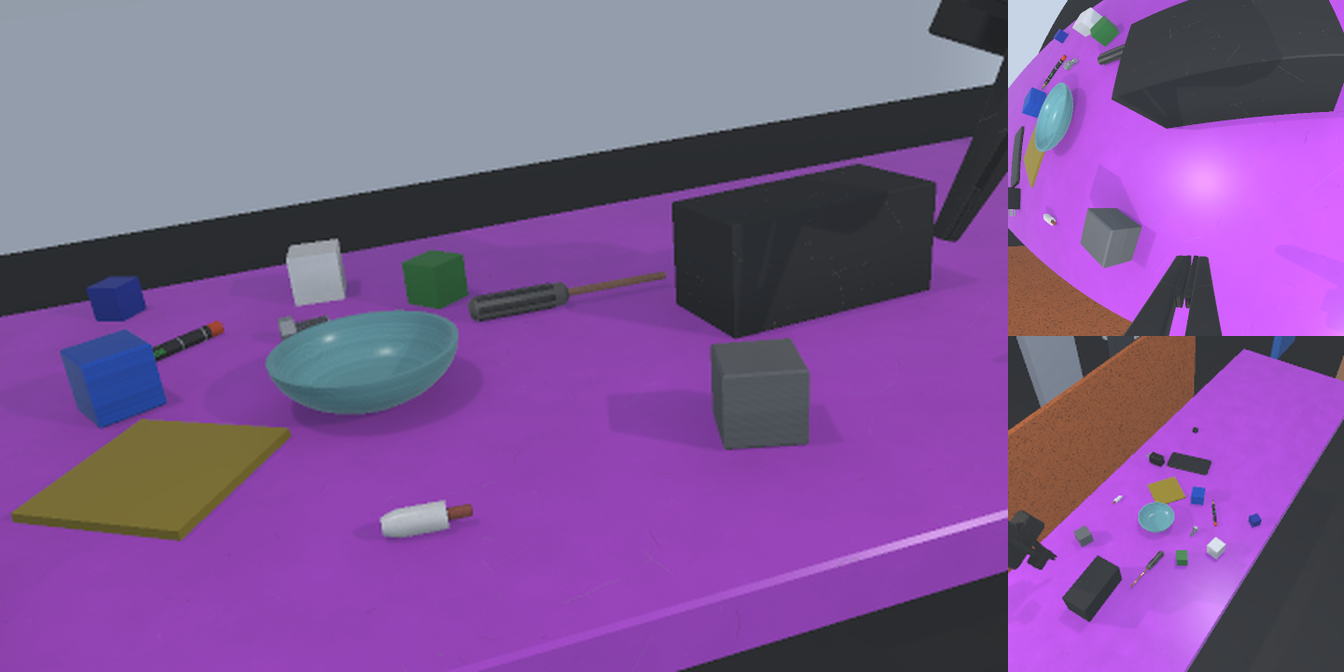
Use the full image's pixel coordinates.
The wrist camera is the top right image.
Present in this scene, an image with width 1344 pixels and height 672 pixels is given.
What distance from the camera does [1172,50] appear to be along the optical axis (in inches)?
4.37

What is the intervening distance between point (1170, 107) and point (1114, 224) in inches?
4.11

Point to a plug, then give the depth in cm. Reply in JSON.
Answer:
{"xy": [1049, 219], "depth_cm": 27.4}

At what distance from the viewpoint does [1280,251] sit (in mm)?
125

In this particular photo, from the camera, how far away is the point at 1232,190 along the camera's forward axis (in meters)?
0.151

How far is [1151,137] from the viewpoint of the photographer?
7.83 inches

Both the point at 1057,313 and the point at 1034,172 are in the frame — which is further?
the point at 1057,313

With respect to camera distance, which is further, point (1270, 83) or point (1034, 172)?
point (1034, 172)

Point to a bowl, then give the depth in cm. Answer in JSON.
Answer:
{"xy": [1053, 117], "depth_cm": 32.0}

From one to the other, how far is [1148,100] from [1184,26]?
0.053 m

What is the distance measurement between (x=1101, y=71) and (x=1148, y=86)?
0.206m

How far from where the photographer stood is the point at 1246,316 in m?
0.129

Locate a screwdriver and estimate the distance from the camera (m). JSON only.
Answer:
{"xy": [1111, 55], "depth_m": 0.244}

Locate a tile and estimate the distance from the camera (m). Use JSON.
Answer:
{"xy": [1032, 160], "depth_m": 0.354}

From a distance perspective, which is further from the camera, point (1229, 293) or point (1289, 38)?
point (1229, 293)

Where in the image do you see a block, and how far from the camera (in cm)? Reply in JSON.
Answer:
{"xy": [1104, 31], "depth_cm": 26.1}

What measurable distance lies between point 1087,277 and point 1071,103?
0.229 m

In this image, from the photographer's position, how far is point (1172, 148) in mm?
184

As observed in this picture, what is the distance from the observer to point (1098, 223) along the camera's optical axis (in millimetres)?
167

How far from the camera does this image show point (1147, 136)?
7.94 inches

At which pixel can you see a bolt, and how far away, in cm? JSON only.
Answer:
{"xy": [1069, 64], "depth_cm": 32.4}

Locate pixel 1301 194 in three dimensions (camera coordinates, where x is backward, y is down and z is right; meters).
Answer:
(-0.124, 0.018, 0.084)

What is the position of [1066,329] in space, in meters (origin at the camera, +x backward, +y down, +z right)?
(-0.422, 0.443, -0.338)
